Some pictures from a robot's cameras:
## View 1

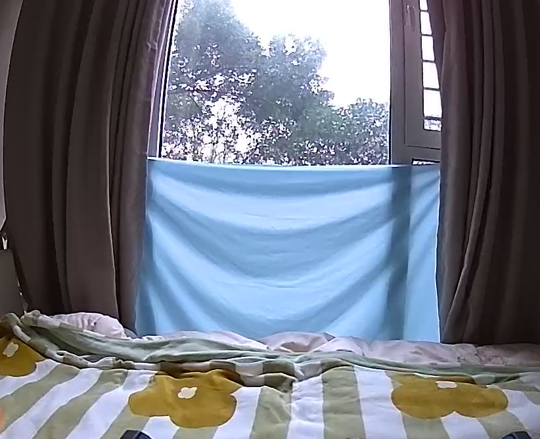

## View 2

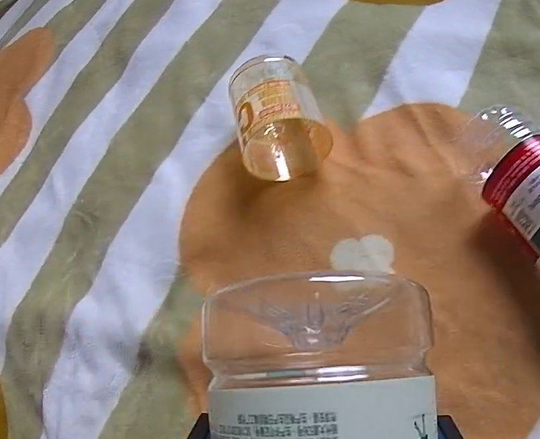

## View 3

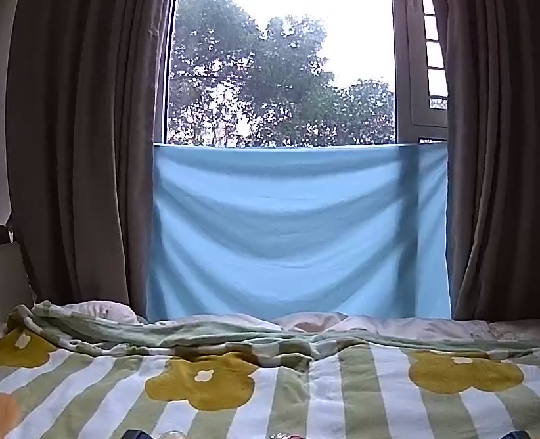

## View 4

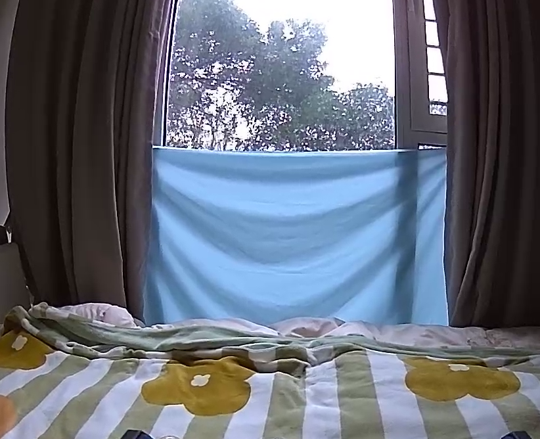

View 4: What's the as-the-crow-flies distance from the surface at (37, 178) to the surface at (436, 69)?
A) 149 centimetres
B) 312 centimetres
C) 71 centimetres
A
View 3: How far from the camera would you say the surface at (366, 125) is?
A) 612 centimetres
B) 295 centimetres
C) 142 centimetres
C
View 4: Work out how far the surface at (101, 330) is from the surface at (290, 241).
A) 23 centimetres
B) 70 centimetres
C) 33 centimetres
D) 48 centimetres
B
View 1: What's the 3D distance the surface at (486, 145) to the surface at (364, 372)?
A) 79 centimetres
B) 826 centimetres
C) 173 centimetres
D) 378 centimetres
A
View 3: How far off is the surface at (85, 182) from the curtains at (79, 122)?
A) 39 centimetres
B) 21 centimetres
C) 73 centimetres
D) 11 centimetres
B
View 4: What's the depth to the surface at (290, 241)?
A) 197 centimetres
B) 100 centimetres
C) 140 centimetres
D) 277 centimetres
C
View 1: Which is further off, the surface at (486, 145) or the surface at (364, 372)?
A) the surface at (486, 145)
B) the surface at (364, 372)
A
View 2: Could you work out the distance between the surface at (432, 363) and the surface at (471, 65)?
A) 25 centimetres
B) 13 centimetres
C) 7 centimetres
A
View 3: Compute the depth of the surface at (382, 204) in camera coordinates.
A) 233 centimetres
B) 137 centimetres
B
